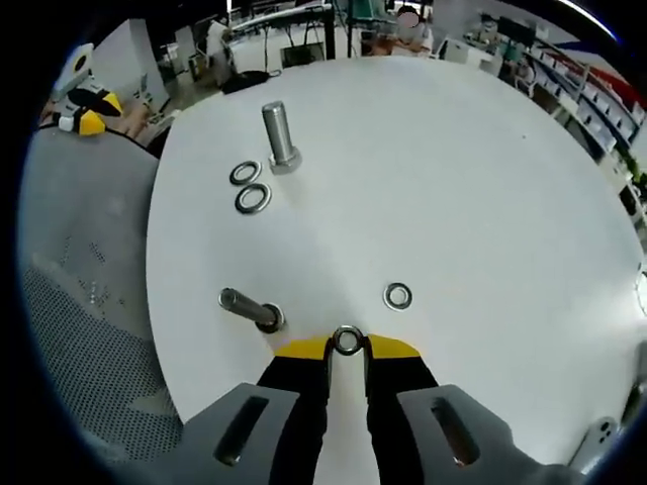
The distance from the camera to pixel (304,95) comes out to 0.291m.
Measured from the camera, pixel (396,249) is 0.154m away.
The distance of the round white table at (485,182) from the tall bolt at (279,134) is about 0.215m.
